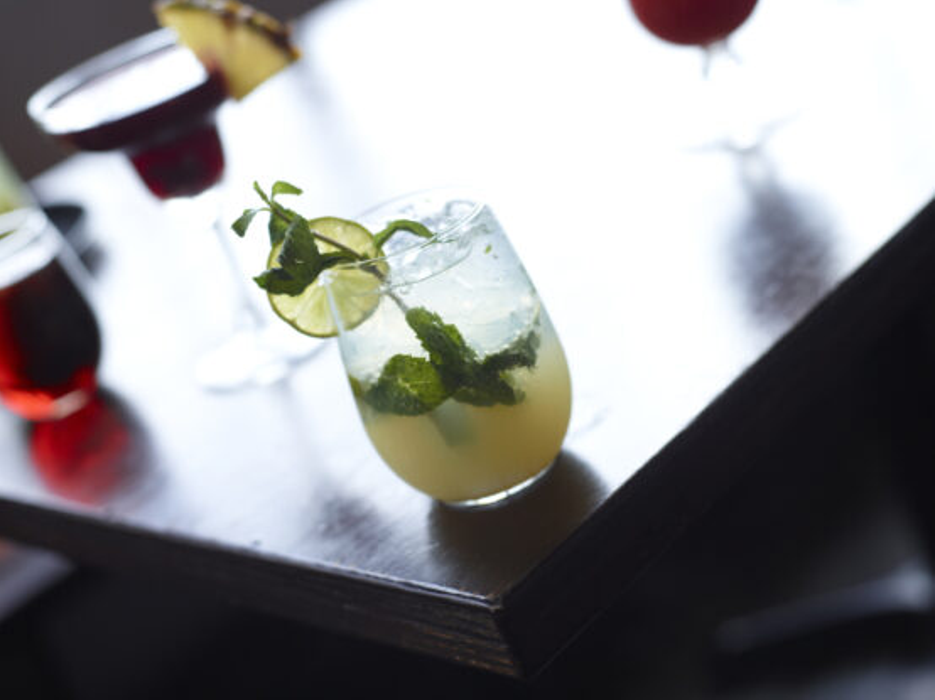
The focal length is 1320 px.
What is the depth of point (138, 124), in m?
1.081
